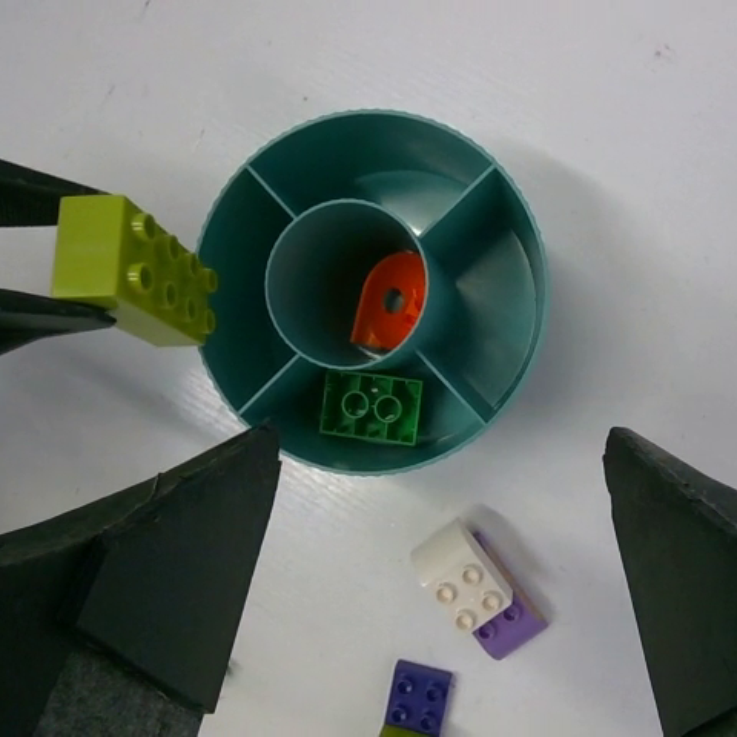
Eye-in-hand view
If a robot cleared objects in order of distance from the camera, nearest first, would the green brick at (x=372, y=407) be cleared before the lime-green brick at (x=118, y=264)? No.
If a robot cleared objects in order of distance from the camera, farthest first, would the lime-green brick at (x=118, y=264) be cleared before the green brick at (x=372, y=407)? No.
After turning the picture upside down, would the lime-green brick at (x=118, y=264) end up nearer the bottom edge than the green brick at (x=372, y=407)? Yes.
If you counted objects on each side of the photo's vertical midline, which side's count, left or right, would include the lime-green brick at (x=118, y=264)? Left.
